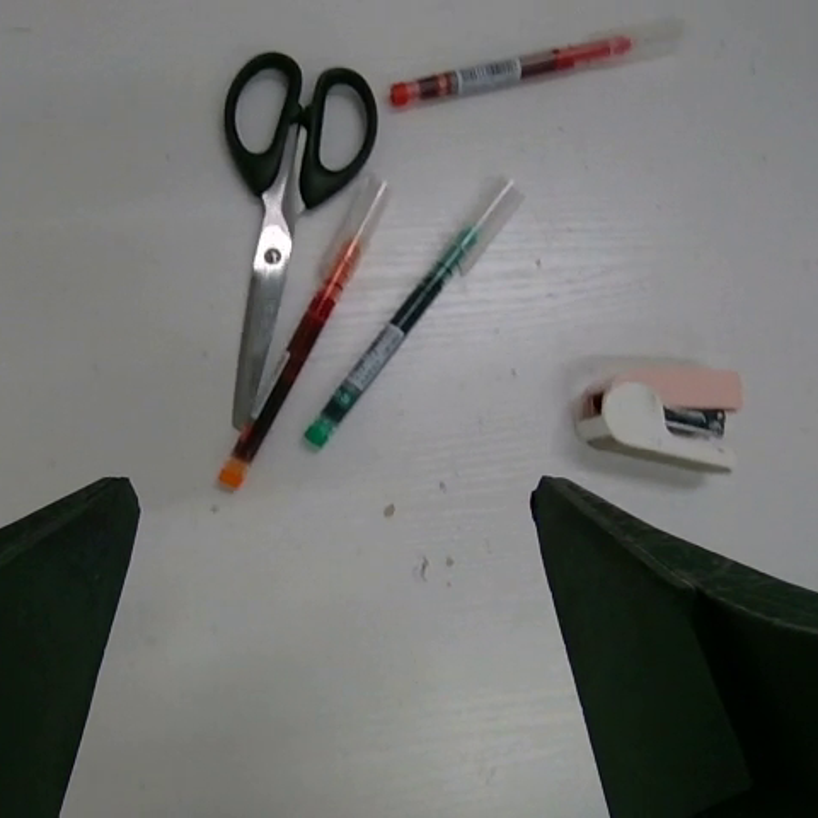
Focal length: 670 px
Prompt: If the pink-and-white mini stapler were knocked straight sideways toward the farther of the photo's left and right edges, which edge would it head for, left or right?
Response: Left

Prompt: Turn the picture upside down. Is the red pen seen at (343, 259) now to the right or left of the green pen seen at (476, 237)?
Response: Right

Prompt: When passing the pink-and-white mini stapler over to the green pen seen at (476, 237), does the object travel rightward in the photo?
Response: No

